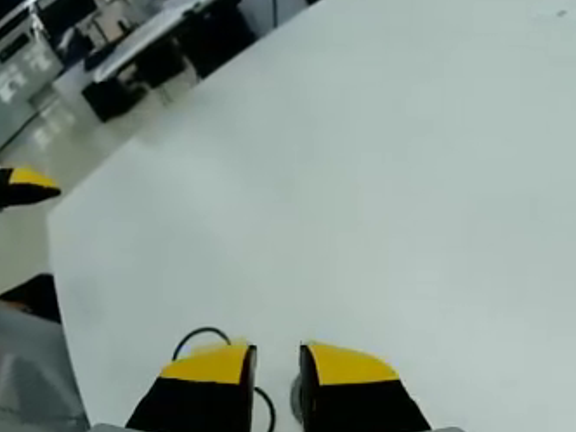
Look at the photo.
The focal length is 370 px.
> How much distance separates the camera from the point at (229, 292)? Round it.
Approx. 24 centimeters.
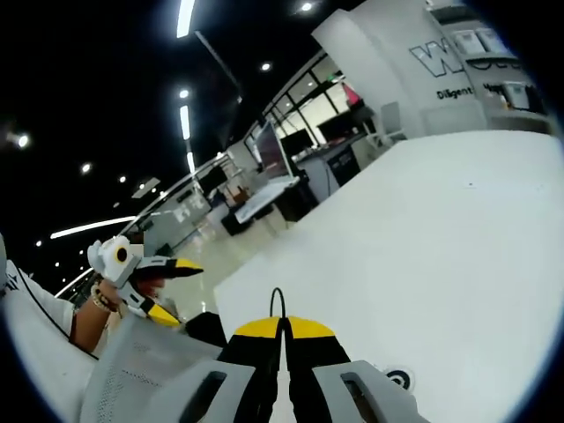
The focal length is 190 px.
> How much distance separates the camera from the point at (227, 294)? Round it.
Approx. 44 centimeters.
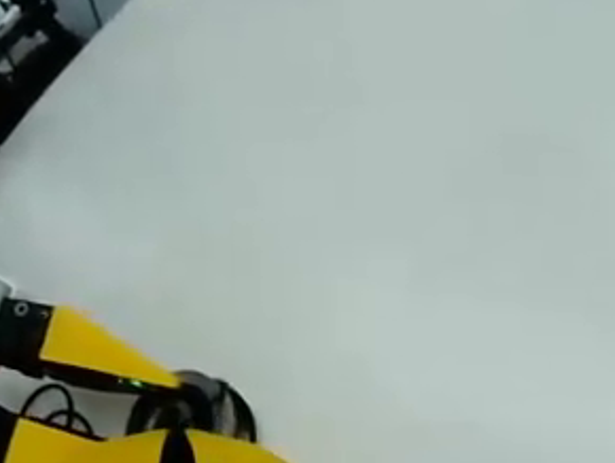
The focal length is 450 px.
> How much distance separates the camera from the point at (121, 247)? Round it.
Approx. 23 centimeters.
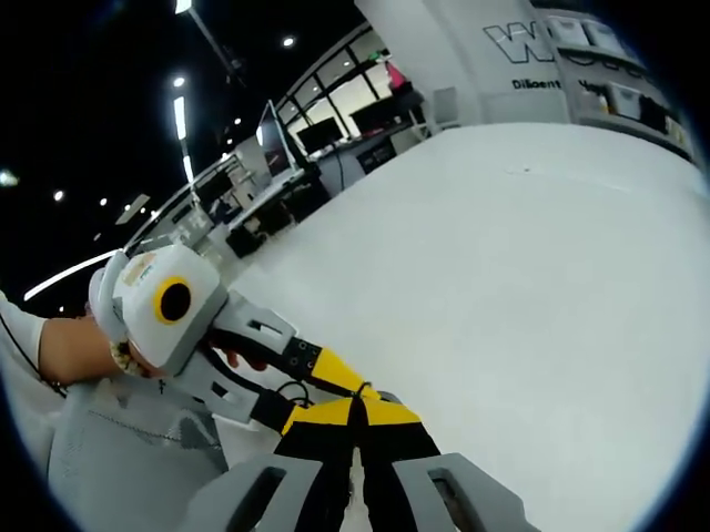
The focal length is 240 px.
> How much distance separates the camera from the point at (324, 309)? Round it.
Approx. 27 centimeters.
